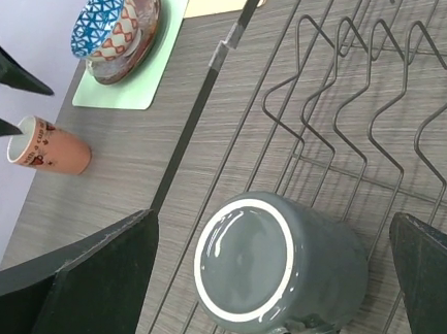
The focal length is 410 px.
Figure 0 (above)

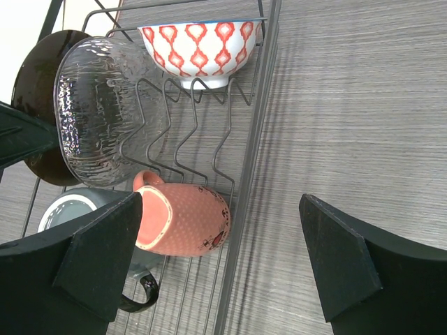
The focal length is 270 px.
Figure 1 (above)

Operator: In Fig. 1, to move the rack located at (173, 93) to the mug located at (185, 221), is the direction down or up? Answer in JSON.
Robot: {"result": "down"}
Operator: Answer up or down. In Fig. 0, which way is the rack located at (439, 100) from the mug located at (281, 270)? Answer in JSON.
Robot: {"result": "up"}
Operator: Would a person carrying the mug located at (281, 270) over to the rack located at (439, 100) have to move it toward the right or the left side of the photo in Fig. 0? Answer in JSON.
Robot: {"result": "right"}
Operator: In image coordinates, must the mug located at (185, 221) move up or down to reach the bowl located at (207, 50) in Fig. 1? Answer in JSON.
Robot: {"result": "up"}
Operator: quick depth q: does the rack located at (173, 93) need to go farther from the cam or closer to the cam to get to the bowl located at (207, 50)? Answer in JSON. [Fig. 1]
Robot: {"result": "closer"}
